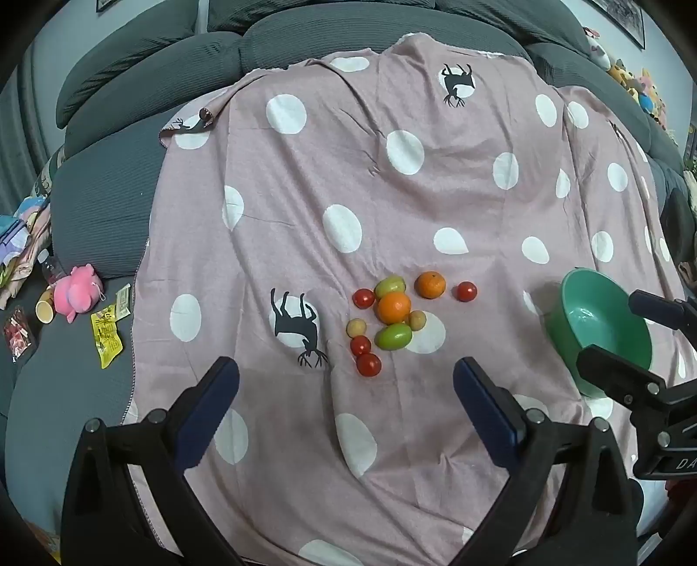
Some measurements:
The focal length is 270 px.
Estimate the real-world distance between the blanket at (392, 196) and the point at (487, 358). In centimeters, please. That's roughly 28.2 centimeters.
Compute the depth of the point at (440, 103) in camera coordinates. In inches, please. 13.1 inches.
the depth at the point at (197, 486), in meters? 0.196 meters, roughly.
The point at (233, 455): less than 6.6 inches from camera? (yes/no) no
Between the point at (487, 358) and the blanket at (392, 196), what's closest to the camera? The point at (487, 358) is nearer.
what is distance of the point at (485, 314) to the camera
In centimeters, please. About 35.5 centimeters from the camera.
